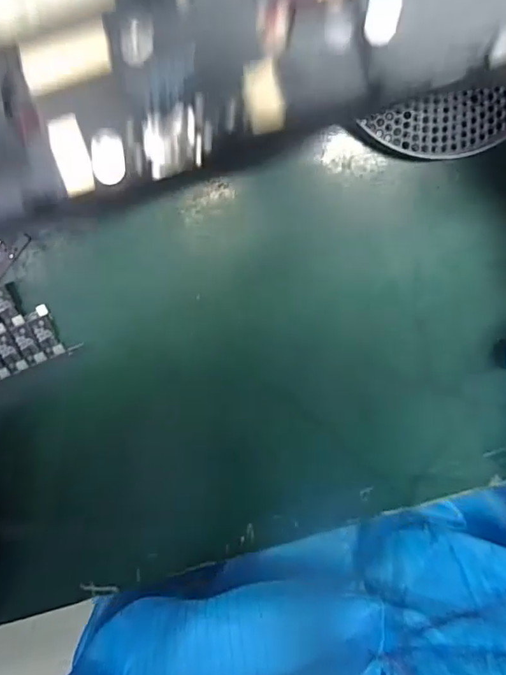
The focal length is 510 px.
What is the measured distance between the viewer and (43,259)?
283mm

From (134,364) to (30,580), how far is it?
156 millimetres

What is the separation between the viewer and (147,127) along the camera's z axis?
75 millimetres

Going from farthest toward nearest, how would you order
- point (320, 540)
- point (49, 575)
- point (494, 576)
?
point (320, 540) > point (49, 575) > point (494, 576)

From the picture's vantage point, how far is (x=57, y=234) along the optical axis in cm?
27.8

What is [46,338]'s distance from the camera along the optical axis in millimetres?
294

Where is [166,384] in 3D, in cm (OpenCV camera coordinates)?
(-5.6, 2.8, 33.1)

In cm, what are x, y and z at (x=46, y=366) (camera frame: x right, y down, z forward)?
(-13.1, 1.7, 32.2)

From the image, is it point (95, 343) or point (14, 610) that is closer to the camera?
point (95, 343)

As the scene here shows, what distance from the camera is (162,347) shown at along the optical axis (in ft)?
1.069

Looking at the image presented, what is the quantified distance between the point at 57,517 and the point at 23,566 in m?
0.035

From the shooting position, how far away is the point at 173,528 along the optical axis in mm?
344

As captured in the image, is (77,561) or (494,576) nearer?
(494,576)

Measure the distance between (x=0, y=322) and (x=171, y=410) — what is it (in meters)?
0.117

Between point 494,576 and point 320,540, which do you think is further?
point 320,540

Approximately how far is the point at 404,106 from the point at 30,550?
0.353 metres

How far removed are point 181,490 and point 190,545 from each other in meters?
0.034

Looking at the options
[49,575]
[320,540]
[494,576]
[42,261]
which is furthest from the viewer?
[320,540]

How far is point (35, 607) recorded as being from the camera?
1.134ft

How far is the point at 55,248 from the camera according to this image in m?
0.281

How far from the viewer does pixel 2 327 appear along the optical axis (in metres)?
0.291

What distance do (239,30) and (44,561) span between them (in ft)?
1.185

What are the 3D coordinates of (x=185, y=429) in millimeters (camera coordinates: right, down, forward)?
(-45, 57, 338)
